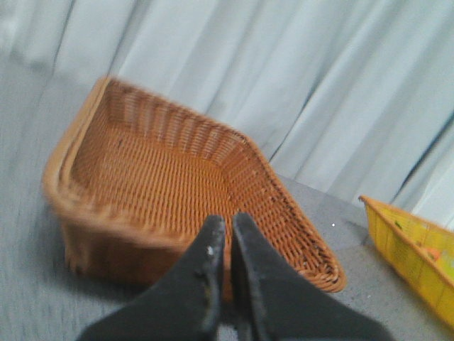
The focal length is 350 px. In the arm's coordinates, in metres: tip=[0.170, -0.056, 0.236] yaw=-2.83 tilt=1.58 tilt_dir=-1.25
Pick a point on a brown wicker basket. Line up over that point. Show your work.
Brown wicker basket: pixel (140, 167)
Spot straight below the gripper: below the image
Offset right in the image ~ -0.047 m
Offset up in the image ~ 0.285 m
Image right, in the arm's axes = (cos(yaw), sin(yaw)) = (cos(-2.83), sin(-2.83)) = (-0.952, -0.307)
Image up, in the arm's axes = (-sin(yaw), cos(yaw)) = (0.307, -0.952)
Move = offset right * image right + offset up * image up = -0.047 * (-0.952, -0.307) + 0.285 * (0.307, -0.952) = (0.132, -0.257) m
Goal = tip + move = (0.170, -0.056) + (0.132, -0.257) = (0.302, -0.313) m
Length of the move = sqrt(0.132**2 + (-0.257)**2) = 0.289 m
Lined up before moving (within 0.02 m)? 0.289 >= 0.02, so no
